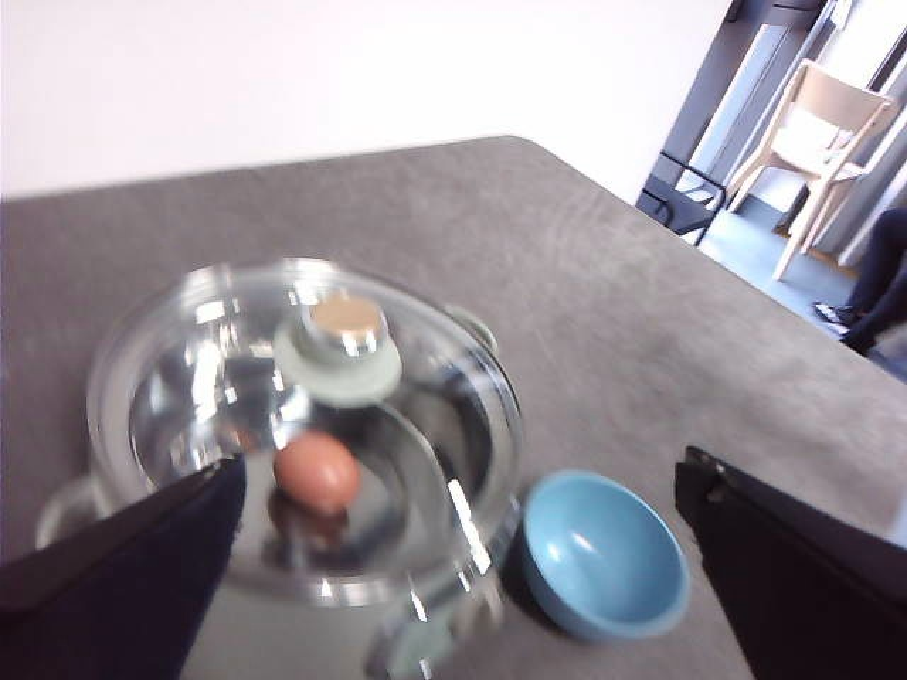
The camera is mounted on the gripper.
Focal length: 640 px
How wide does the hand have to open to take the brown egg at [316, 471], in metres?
It measures about 0.057 metres.
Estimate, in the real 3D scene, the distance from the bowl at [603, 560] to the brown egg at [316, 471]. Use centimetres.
Roughly 22.5 centimetres in a straight line.
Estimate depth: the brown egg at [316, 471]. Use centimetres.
Its depth is about 41.3 centimetres.
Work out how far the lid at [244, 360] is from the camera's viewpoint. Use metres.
The lid at [244, 360] sits about 0.419 metres away.
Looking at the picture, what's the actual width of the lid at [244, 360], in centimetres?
Approximately 24.2 centimetres.
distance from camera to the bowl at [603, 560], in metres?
I'd say 0.482 metres.
